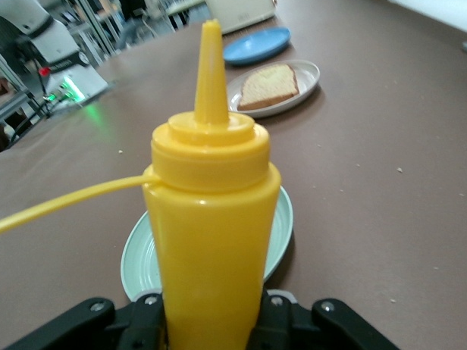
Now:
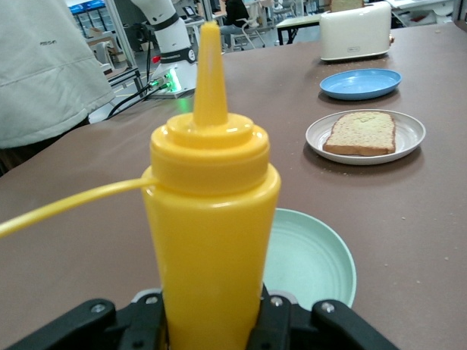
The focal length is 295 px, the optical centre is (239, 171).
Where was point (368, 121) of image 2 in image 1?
[270, 75]
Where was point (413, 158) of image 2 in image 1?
[315, 96]
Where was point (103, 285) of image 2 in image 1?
[58, 305]
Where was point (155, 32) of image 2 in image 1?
[34, 43]
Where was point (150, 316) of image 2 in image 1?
on the gripper
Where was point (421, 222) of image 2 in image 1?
[334, 144]
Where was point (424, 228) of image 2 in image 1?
[337, 148]
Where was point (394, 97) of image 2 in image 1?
[288, 49]
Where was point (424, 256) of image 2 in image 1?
[341, 170]
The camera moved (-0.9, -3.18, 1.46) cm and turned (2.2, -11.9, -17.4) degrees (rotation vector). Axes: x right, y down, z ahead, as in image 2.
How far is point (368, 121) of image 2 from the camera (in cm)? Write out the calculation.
In image 1: (270, 75)
Lens distortion: small
Corrected for the turn = (270, 75) rotated by (-2.2, 11.9, 17.4) degrees = (360, 106)
Parallax in y = 106 - 121 = -15 px
Pixels from centre = 106 - 171 = -65 px
Depth = (focal length * move down - pixels from centre * move ahead) / parallax = (295 * (-3.18) - (-65) * 1.46) / (-15) = (-938.1 - (-94.9)) / (-15) = -843.2 / (-15) = 56.2 cm
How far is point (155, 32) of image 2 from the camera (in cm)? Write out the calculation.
In image 1: (34, 43)
Lens distortion: small
Corrected for the turn = (34, 43) rotated by (-2.2, 11.9, 17.4) degrees = (155, 27)
Parallax in y = 27 - 32 = -5 px, too small to triangulate
Estimated depth ~ 99.8 cm
